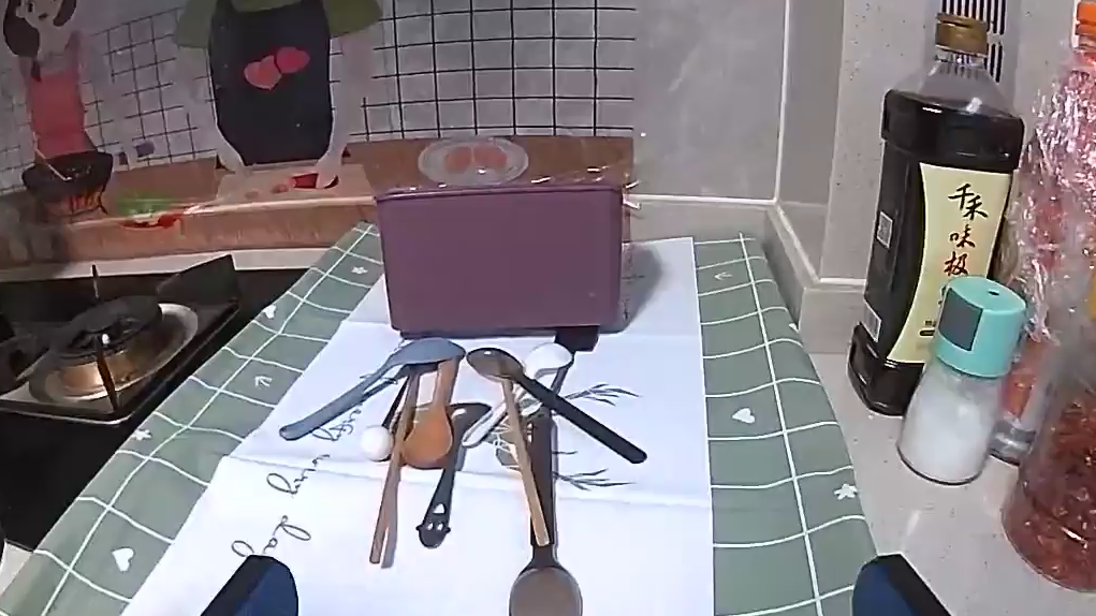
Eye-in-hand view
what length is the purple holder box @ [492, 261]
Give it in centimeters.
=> around 18 cm
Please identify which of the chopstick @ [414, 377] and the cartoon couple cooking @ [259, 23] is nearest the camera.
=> the chopstick
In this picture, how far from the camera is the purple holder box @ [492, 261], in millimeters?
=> around 482 mm
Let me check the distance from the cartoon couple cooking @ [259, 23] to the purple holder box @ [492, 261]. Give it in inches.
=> around 17 in
